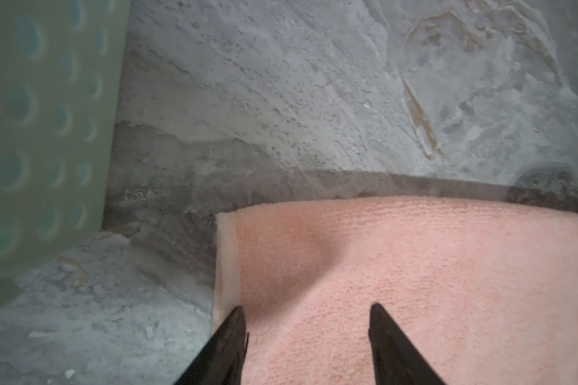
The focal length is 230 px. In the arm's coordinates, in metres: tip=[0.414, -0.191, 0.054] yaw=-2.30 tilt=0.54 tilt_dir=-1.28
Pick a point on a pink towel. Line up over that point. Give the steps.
Pink towel: pixel (504, 285)
Spot straight below the gripper: (288, 288)
Error right in the image ≈ 0.167 m
Error up in the image ≈ -0.021 m
Image right, in the arm's axes = (cos(yaw), sin(yaw)) = (cos(-2.30), sin(-2.30)) = (-0.666, -0.746)
Image up, in the arm's axes = (-sin(yaw), cos(yaw)) = (0.746, -0.666)
Move = error right · image right + error up · image up = 0.167 · (-0.666, -0.746) + (-0.021) · (0.746, -0.666) = (-0.127, -0.111) m
Target = tip + move = (0.414, -0.191) + (-0.127, -0.111) = (0.287, -0.302) m
Distance to move = √((-0.127)² + (-0.111)²) = 0.169 m
Lined up already (within 0.02 m)? 0.169 ≥ 0.02, so no
